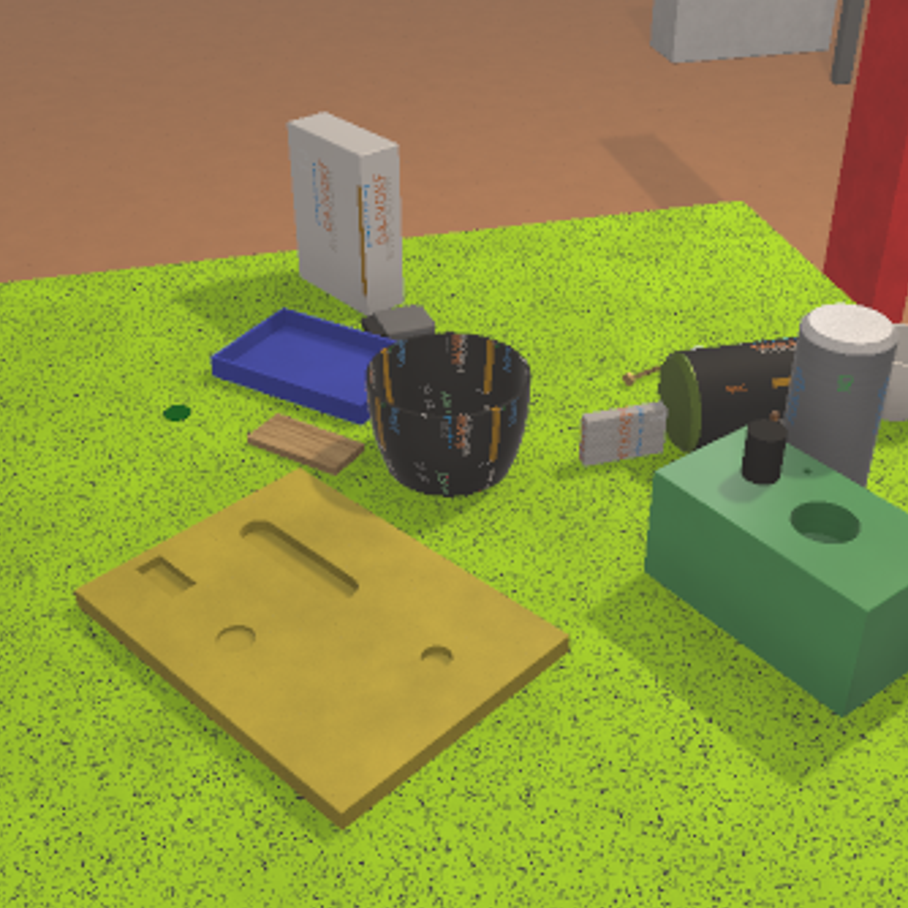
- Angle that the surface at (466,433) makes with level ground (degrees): 88
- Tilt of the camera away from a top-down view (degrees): 55
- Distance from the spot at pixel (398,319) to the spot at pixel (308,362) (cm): 8.1
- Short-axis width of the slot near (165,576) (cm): 1.6
